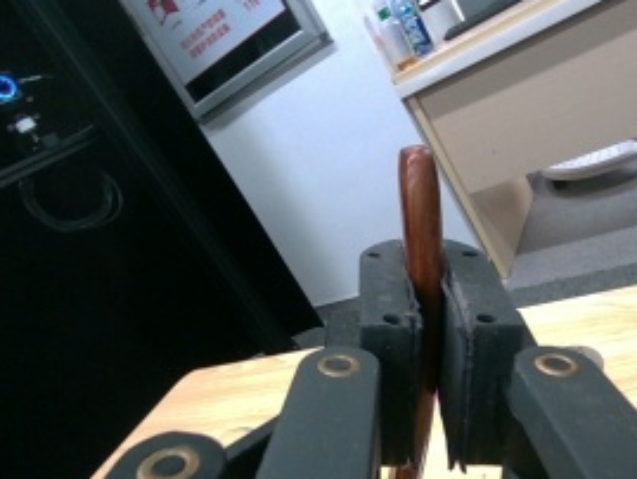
From the lens, the spoon handle at pixel (420, 205) is about 91 millimeters away.
Of the pair the point at (541, 385) and the point at (590, 138), the one farther out is the point at (590, 138).
Of the point at (522, 347) and the point at (171, 72), the camera is closer to the point at (522, 347).
The estimated depth of the point at (93, 257) from the camera is 1577 millimeters.
In this image, the depth of the point at (496, 309) is roughly 79 millimeters.
Relative to the camera, the point at (550, 273) sits at a depth of 1482 millimeters.
